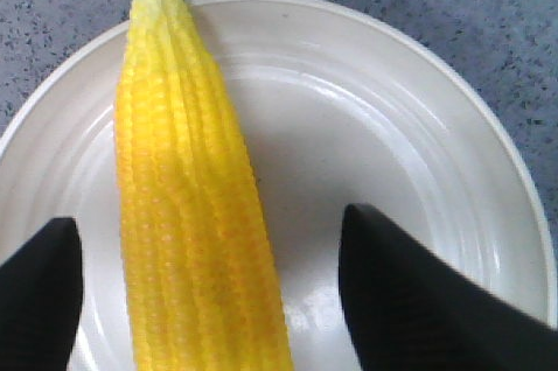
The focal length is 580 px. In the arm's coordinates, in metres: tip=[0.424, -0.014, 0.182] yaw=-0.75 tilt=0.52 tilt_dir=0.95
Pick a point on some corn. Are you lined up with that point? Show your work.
Corn: at (202, 280)
Spot straight below the gripper: (217, 229)
Gap right in the picture ~ -0.004 m
Gap up in the picture ~ -0.015 m
Picture right, in the arm's axes = (cos(yaw), sin(yaw)) = (cos(-0.75), sin(-0.75)) = (0.732, -0.682)
Picture up, in the arm's axes = (-sin(yaw), cos(yaw)) = (0.682, 0.732)
Move = gap right * picture right + gap up * picture up = -0.004 * (0.732, -0.682) + (-0.015) * (0.682, 0.732) = (-0.013, -0.008) m
Target = tip + move = (0.424, -0.014) + (-0.013, -0.008) = (0.411, -0.022) m
Length of the move = sqrt((-0.013)**2 + (-0.008)**2) = 0.015 m
Lined up (within 0.02 m)? 0.015 < 0.02, so yes
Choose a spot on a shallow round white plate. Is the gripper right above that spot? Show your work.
Shallow round white plate: at (355, 116)
Spot straight below the gripper: (217, 229)
Gap right in the picture ~ 0.050 m
Gap up in the picture ~ 0.039 m
Picture right, in the arm's axes = (cos(yaw), sin(yaw)) = (cos(-0.75), sin(-0.75)) = (0.732, -0.682)
Picture up, in the arm's axes = (-sin(yaw), cos(yaw)) = (0.682, 0.732)
Move = gap right * picture right + gap up * picture up = 0.050 * (0.732, -0.682) + 0.039 * (0.682, 0.732) = (0.063, -0.006) m
Target = tip + move = (0.424, -0.014) + (0.063, -0.006) = (0.487, -0.020) m
Length of the move = sqrt(0.063**2 + (-0.006)**2) = 0.063 m
Lined up (within 0.02 m)? 0.063 >= 0.02, so no
